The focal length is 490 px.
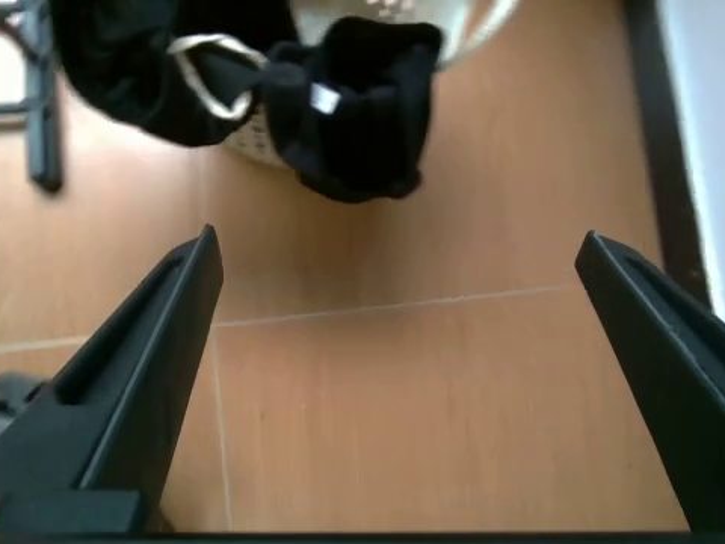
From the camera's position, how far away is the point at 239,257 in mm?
754

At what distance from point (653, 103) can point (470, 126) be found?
358 millimetres

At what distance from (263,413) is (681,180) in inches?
32.83

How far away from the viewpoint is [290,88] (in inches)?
17.78

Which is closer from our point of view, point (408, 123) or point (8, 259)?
point (408, 123)

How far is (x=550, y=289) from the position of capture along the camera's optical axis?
2.683ft

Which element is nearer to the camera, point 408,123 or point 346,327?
point 408,123

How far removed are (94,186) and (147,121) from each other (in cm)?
34.4

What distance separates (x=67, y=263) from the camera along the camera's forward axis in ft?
2.356

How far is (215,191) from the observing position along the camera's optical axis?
75.9 centimetres

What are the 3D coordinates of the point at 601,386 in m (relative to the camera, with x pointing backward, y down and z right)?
(-0.798, 0.187, 0.394)

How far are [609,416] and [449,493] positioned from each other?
0.965 ft

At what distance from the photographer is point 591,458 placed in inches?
30.28

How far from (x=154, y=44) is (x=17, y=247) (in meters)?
0.440

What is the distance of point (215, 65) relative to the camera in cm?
45.9

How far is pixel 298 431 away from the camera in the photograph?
2.354ft

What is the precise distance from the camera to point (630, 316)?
0.546ft

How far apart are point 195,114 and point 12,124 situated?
45.4cm

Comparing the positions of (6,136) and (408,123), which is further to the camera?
(6,136)

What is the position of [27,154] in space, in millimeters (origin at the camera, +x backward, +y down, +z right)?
(-696, -168, -479)

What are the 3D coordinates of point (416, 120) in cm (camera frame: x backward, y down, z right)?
(-45.4, -14.1, 5.0)
